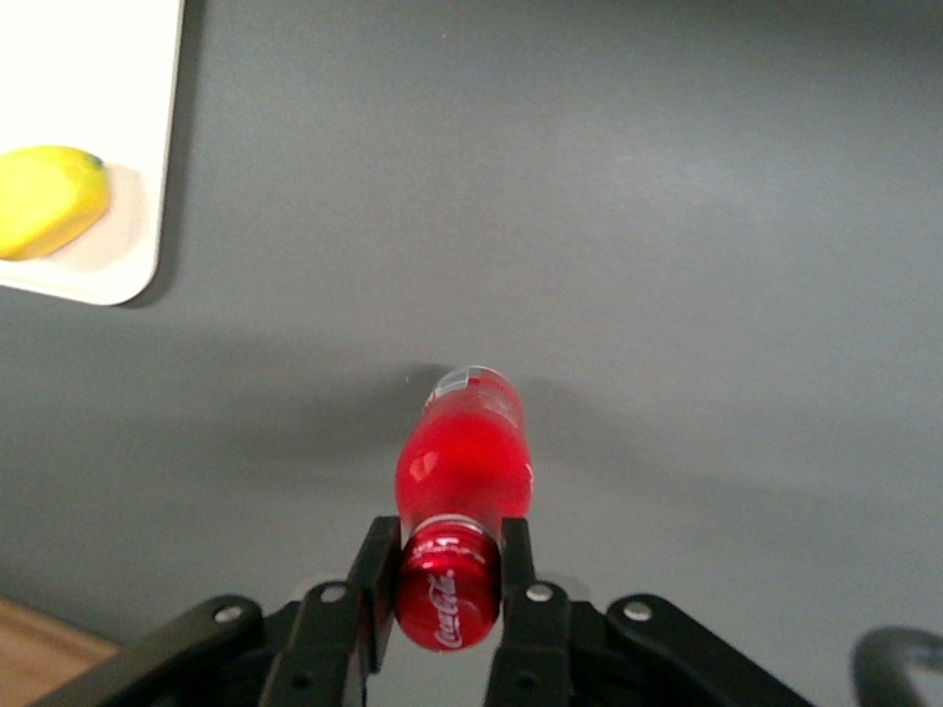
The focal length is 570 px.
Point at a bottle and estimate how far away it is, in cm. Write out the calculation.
Position in the image: (463, 470)
Endpoints: (398, 508), (528, 508)
Apparent size = 528 - 398 = 130 px
Real size ~ 4.3 cm
Depth = focal length * real size / apparent size = 570 * 4.3 / 130 = 18.9 cm
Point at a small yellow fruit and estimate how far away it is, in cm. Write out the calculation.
Position in the image: (53, 187)
Endpoints: (54, 146), (54, 251)
Apparent size = 251 - 146 = 105 px
Real size ~ 6.0 cm
Depth = focal length * real size / apparent size = 570 * 6.0 / 105 = 32.6 cm
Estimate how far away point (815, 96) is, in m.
0.351
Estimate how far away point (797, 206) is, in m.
0.365
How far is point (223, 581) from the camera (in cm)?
40.7
